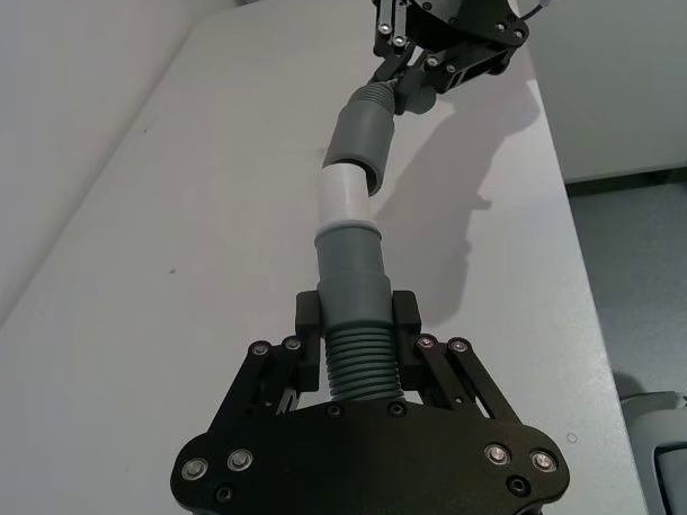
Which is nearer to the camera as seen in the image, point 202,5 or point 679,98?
point 202,5

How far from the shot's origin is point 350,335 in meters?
0.15

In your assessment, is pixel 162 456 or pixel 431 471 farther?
pixel 162 456

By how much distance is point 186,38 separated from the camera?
2.459 feet

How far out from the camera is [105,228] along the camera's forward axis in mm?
462

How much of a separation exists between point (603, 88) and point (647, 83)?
96 mm

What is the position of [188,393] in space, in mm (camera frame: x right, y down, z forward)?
(-109, 96, 310)

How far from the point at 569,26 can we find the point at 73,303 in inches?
43.17

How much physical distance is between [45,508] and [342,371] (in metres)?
0.25

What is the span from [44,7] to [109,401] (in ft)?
1.47

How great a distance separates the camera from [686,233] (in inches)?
46.90

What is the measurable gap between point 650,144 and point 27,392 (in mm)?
1409

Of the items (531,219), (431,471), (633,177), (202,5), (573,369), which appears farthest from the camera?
(633,177)

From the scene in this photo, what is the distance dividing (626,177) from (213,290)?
142.3 cm

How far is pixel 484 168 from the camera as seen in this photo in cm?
37.8

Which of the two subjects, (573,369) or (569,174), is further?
(569,174)

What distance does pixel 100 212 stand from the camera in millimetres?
484

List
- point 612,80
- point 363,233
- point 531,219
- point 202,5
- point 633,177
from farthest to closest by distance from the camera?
point 633,177, point 612,80, point 202,5, point 531,219, point 363,233

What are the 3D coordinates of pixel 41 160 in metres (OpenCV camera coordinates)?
(-0.336, -0.108, 0.486)

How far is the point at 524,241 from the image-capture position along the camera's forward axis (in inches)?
12.69

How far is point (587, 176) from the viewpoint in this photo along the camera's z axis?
1.27 meters

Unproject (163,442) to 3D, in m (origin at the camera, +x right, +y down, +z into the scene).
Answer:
(-0.118, 0.121, 0.288)

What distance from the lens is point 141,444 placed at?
28.9 cm
